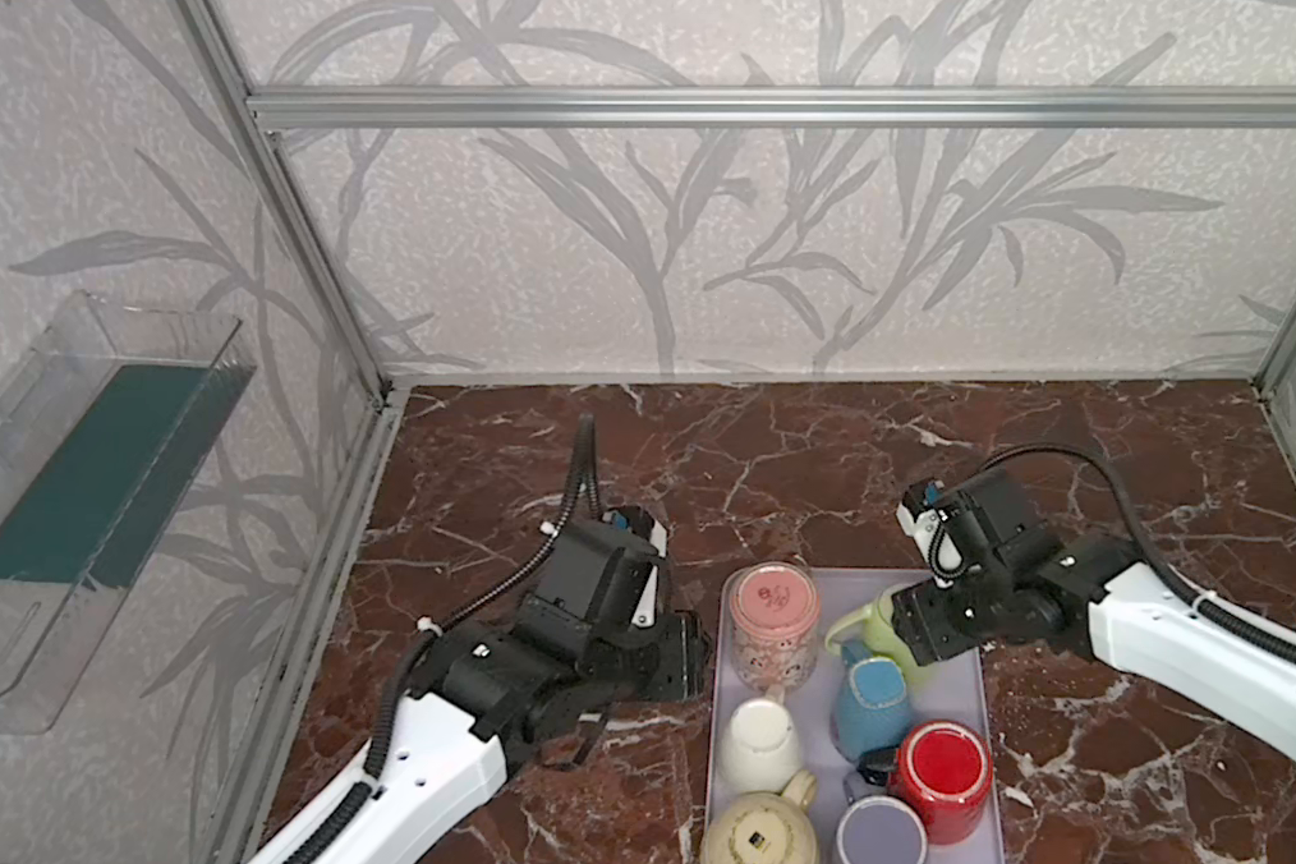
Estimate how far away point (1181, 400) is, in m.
1.24
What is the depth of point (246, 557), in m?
1.00
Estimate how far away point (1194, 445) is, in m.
1.18
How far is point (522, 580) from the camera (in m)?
0.60
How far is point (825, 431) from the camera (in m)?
1.19
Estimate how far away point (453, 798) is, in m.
0.50
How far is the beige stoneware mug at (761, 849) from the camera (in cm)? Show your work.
Actual size ≈ 10.0 cm
Opposite edges: (701, 849), (821, 849)
Size in the image = 821 - 701 = 120 px
Focal length ≈ 940 px
Distance = focal length * actual size / size in the image = 940 * 10.0 / 120 = 78.3 cm
